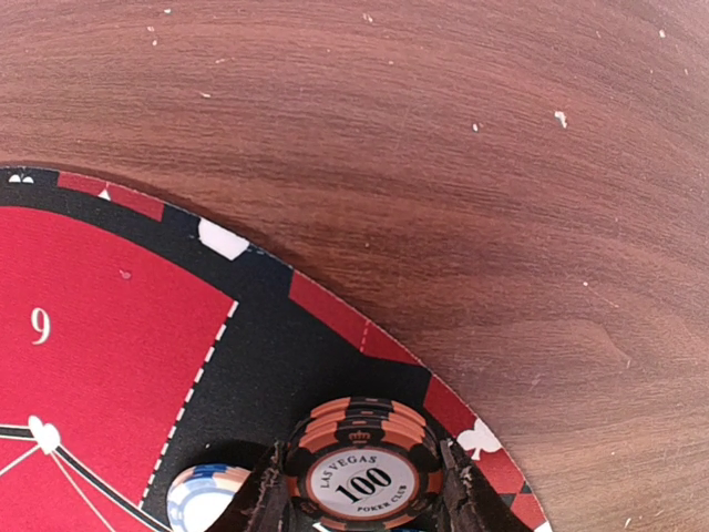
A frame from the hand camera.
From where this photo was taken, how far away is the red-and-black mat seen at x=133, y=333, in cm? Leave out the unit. 9.6
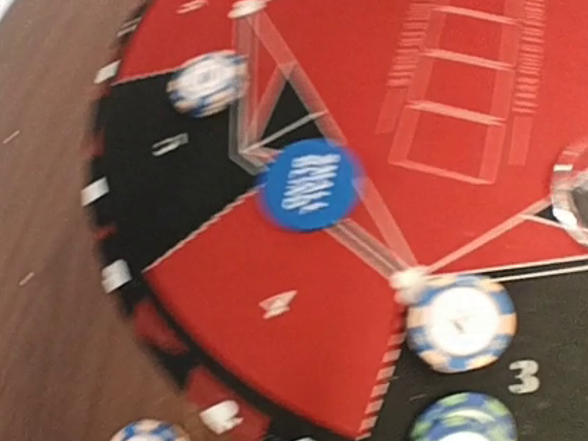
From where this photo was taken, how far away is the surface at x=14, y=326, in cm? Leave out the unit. 24.6
